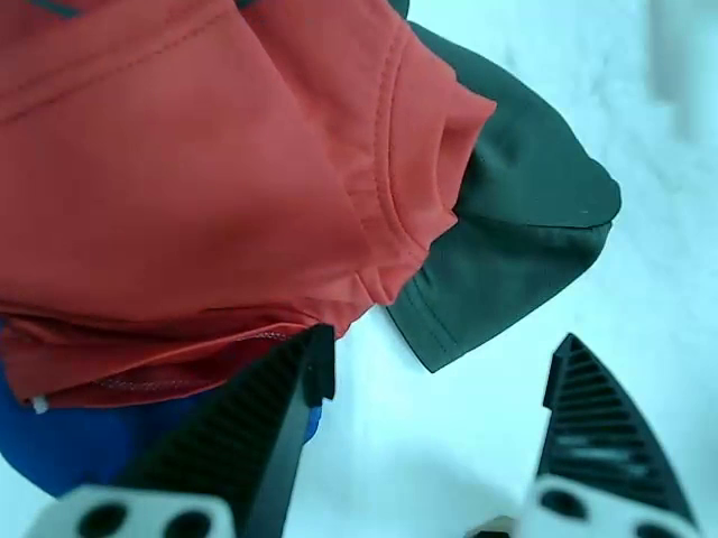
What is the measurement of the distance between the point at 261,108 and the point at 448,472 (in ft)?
0.636

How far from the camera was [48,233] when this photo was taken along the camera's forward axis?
0.137 meters

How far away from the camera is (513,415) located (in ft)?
0.786

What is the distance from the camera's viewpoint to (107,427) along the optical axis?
0.611ft

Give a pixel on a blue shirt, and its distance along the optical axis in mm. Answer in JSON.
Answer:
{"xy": [67, 439], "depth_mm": 180}

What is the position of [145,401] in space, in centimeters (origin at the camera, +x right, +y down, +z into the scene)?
(-7.7, 4.8, 18.4)

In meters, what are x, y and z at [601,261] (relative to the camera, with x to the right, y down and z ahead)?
(0.107, -0.003, 0.224)

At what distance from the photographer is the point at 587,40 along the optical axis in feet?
0.679

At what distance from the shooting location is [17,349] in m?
0.163

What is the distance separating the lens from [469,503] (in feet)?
0.818

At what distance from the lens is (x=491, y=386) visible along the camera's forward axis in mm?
238

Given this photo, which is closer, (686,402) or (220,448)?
(220,448)

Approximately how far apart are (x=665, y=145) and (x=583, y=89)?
4.2 cm

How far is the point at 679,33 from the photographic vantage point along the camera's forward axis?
203 mm

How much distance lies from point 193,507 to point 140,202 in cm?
9.1

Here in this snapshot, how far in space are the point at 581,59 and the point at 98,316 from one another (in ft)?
0.675

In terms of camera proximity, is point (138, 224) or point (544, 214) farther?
point (544, 214)
